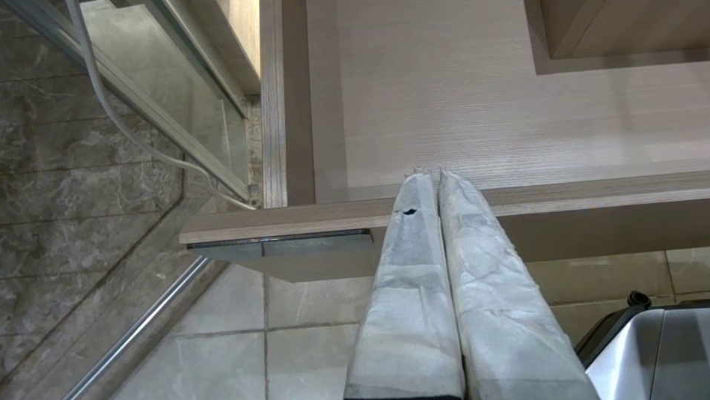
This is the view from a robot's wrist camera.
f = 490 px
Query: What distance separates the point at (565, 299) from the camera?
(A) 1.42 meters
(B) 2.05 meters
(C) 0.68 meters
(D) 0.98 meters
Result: C
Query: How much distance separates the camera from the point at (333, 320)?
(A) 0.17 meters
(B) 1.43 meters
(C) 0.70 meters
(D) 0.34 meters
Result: C
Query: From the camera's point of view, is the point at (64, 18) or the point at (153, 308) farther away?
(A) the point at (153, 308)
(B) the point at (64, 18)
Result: A
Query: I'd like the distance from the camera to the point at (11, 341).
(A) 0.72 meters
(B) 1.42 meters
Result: A
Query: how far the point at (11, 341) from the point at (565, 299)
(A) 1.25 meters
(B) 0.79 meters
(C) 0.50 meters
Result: B
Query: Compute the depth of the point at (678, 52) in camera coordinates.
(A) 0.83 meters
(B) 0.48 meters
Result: B
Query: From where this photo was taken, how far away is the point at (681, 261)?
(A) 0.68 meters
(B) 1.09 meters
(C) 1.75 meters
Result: A
